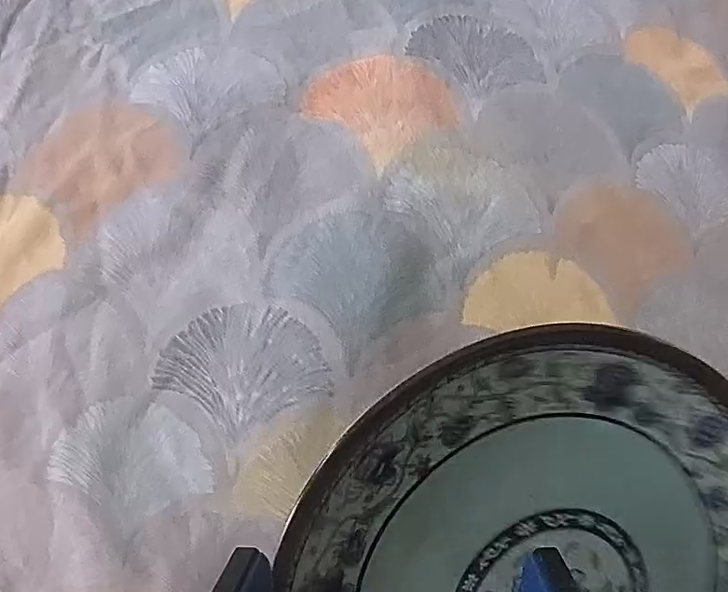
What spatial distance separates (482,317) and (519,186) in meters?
0.050

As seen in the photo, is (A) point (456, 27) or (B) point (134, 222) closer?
(B) point (134, 222)

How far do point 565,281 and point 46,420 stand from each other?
0.178 m

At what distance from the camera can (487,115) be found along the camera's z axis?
0.200 meters

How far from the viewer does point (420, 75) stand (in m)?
0.201

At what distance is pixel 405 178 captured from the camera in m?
0.190

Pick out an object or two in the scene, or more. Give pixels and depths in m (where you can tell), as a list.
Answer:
- blue-and-white floral plate (586, 481)
- fan-patterned cloth (212, 163): 0.185 m

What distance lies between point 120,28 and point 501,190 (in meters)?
0.158

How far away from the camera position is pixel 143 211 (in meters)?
0.180

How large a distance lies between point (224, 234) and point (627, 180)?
0.147 m

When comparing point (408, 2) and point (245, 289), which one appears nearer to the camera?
point (245, 289)

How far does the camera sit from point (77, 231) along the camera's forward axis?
0.177m

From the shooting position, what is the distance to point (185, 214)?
7.11 inches

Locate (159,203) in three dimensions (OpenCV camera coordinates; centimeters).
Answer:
(-6.7, -3.2, 18.1)

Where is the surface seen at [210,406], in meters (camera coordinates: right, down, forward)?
(-0.047, 0.032, 0.168)

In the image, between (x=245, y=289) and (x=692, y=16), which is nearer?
(x=245, y=289)

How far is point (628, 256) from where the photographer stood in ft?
0.635

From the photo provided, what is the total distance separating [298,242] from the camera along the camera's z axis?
0.595ft
